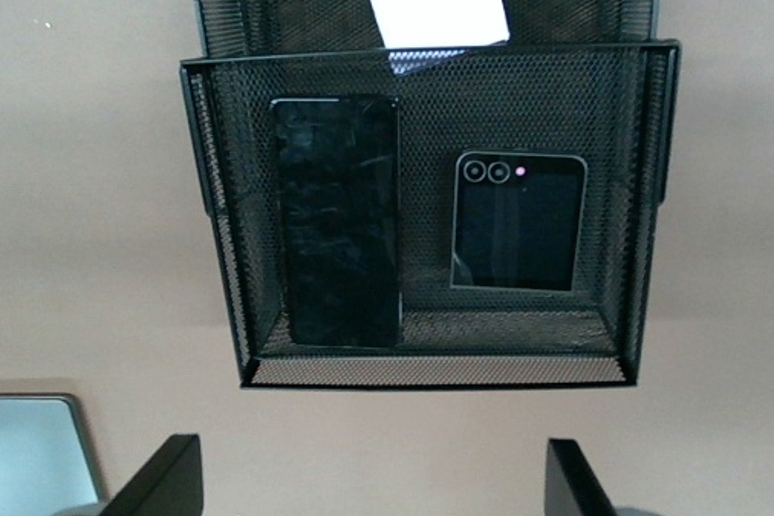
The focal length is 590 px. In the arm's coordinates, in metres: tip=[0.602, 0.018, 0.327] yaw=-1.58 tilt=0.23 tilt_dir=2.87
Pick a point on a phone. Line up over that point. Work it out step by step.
Phone: pixel (338, 143)
Going straight down, the gripper lands at: (424, 177)
Error right in the picture: about -0.041 m
Error up in the picture: about 0.052 m
Picture right, in the arm's axes = (cos(yaw), sin(yaw)) = (cos(-1.58), sin(-1.58)) = (-0.009, -1.000)
Picture up, in the arm's axes = (-sin(yaw), cos(yaw)) = (1.000, -0.009)
Move = error right * picture right + error up * picture up = -0.041 * (-0.009, -1.000) + 0.052 * (1.000, -0.009) = (0.052, 0.041) m
New position = tip + move = (0.602, 0.018) + (0.052, 0.041) = (0.654, 0.059) m
Length of the move = sqrt(0.052^2 + 0.041^2) = 0.066 m
Already lined up (within 0.02 m)? 0.066 >= 0.02, so no
